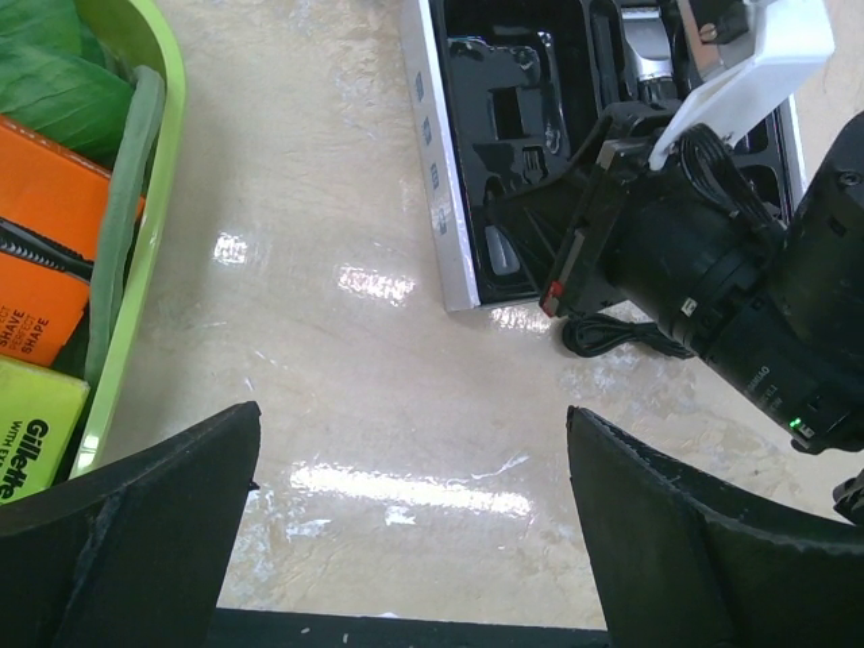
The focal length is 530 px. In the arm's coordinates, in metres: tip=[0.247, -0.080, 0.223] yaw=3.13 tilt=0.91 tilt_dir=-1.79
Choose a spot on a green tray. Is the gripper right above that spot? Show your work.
Green tray: pixel (132, 27)
Where the gripper would land: (344, 376)
Gap right in the picture ≈ -0.114 m
Gap up in the picture ≈ 0.180 m
Picture right, in the arm's axes = (cos(yaw), sin(yaw)) = (cos(3.13), sin(3.13)) = (-1.000, 0.012)
Picture up, in the arm's axes = (-sin(yaw), cos(yaw)) = (-0.012, -1.000)
Move = gap right × picture right + gap up × picture up = -0.114 × (-1.000, 0.012) + 0.180 × (-0.012, -1.000) = (0.112, -0.181) m
Target = tip + move = (0.247, -0.080) + (0.112, -0.181) = (0.359, -0.261) m
Distance to move = √(0.112² + (-0.181)²) = 0.213 m
Lined up (within 0.02 m)? 0.213 ≥ 0.02, so no
